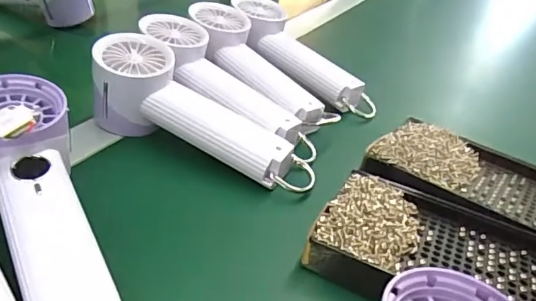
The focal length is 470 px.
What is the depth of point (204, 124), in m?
0.34
